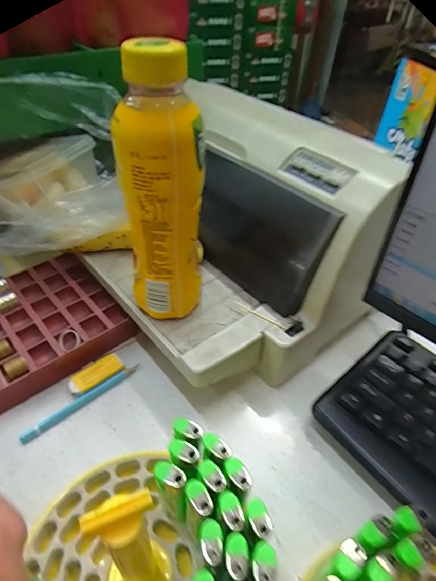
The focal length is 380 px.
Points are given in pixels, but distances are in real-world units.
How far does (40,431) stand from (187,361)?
0.137 metres

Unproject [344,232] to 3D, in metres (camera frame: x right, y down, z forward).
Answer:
(0.108, -0.050, 0.324)

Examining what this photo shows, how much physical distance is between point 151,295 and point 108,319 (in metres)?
0.075

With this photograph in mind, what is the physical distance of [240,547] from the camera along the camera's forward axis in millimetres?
197

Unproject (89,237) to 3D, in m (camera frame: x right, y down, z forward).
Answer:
(-0.128, -0.053, 0.380)

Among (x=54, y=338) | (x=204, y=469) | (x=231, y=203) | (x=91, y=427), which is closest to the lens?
(x=204, y=469)

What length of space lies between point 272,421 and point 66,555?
7.17 inches

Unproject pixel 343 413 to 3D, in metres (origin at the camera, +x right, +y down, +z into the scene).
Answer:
(0.107, 0.105, 0.326)

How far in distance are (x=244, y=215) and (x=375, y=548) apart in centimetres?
31.9

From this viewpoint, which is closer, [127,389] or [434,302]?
[434,302]

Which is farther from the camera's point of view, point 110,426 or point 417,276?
point 110,426

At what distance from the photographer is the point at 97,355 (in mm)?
377

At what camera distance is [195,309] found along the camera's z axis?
363 mm

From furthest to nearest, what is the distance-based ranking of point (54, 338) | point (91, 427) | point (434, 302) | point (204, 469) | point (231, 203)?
point (231, 203), point (54, 338), point (91, 427), point (434, 302), point (204, 469)

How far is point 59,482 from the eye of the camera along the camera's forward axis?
301 mm

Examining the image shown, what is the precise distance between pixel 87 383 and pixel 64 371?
0.094ft

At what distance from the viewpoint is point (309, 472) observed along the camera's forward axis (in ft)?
1.024

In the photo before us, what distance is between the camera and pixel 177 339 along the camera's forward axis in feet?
1.102

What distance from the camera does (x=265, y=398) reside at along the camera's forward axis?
1.172 ft

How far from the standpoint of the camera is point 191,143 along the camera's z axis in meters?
0.265

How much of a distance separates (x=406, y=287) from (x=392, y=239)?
4.0cm

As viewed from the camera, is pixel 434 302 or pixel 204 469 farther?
pixel 434 302

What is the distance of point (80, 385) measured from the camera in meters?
0.348
